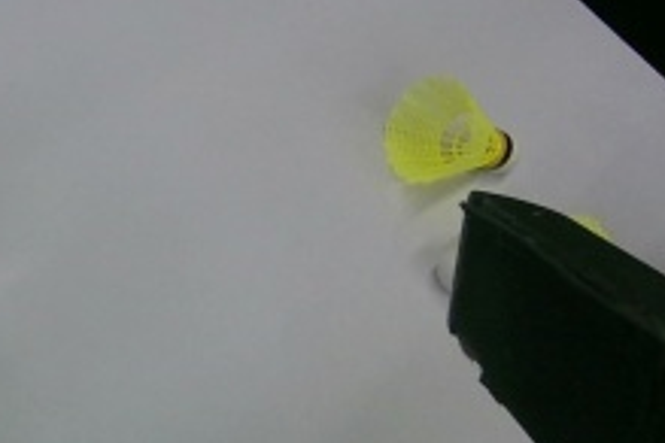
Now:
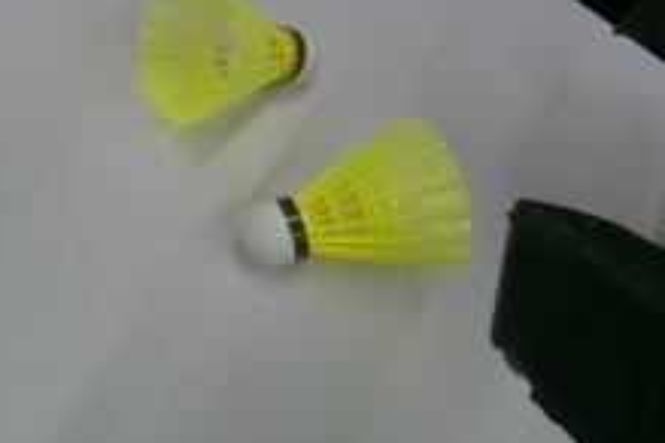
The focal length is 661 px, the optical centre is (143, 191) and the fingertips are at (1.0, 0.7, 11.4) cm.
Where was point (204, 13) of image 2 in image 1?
[442, 108]
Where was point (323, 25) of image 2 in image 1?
[525, 133]
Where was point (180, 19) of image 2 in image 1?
[424, 108]
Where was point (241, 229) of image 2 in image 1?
[440, 261]
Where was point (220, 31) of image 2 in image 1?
[449, 123]
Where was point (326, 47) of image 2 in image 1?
[526, 150]
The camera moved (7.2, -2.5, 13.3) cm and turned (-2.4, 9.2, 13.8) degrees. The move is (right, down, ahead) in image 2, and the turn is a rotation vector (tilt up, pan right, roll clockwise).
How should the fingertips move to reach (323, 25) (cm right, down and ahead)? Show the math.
In image 1: (525, 133)
Lens distortion: small
Corrected for the turn = (525, 133) rotated by (2.4, -9.2, -13.8) degrees = (372, 39)
Parallax in x = 372 - 323 = 49 px
Pixels from centre = 372 - 143 = 229 px
Depth = (focal length * move right - pixels from centre * move ahead) / parallax = (661 * 7.2 - 229 * 13.3) / 49 = (4759.2 - 3045.7) / 49 = 1713.5 / 49 = 35.0 cm
Right of the camera = (x - centre x) * depth / focal length = (323 - 143) * 35.0 / 661 = 9.5 cm
Down from the camera = (y - centre y) * depth / focal length = (25 - 191) * 35.0 / 661 = -8.8 cm
Offset = (right, down, depth) - fingertips = (9.5, -8.8, 35.0) - (1.0, 0.7, 11.4) = (8.5, -9.5, 23.6) cm
Would the fingertips close on that exact spot? no
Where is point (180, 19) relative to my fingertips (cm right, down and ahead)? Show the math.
In image 1: (424, 108)
Lens distortion: small
Corrected for the turn = (424, 108) rotated by (2.4, -9.2, -13.8) degrees = (279, 35)
Parallax in x = 279 - 180 = 99 px
Pixels from centre = 279 - 143 = 136 px
Depth = (focal length * move right - pixels from centre * move ahead) / parallax = (661 * 7.2 - 136 * 13.3) / 99 = (4759.2 - 1808.8) / 99 = 2950.4 / 99 = 29.8 cm
Right of the camera = (x - centre x) * depth / focal length = (180 - 143) * 29.8 / 661 = 1.7 cm
Down from the camera = (y - centre y) * depth / focal length = (19 - 191) * 29.8 / 661 = -7.8 cm
Offset = (right, down, depth) - fingertips = (1.7, -7.8, 29.8) - (1.0, 0.7, 11.4) = (0.7, -8.5, 18.4) cm
Would the fingertips close on that exact spot? no
